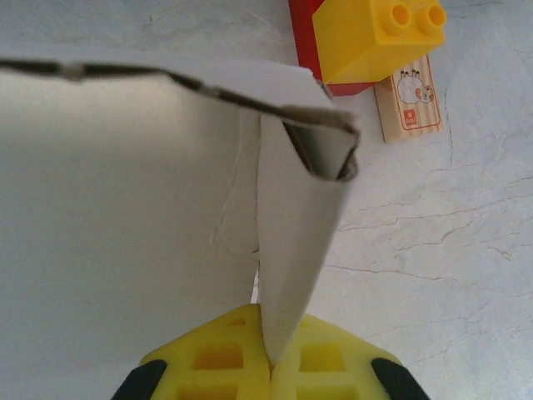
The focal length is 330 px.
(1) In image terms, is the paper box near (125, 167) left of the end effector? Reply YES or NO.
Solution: YES
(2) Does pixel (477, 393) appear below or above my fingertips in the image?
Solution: Below
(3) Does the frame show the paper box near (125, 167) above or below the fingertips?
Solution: Above
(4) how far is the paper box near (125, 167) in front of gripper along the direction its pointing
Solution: Roughly 3.6 cm
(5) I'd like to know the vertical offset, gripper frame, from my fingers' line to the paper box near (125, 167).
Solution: Up by 3.4 cm
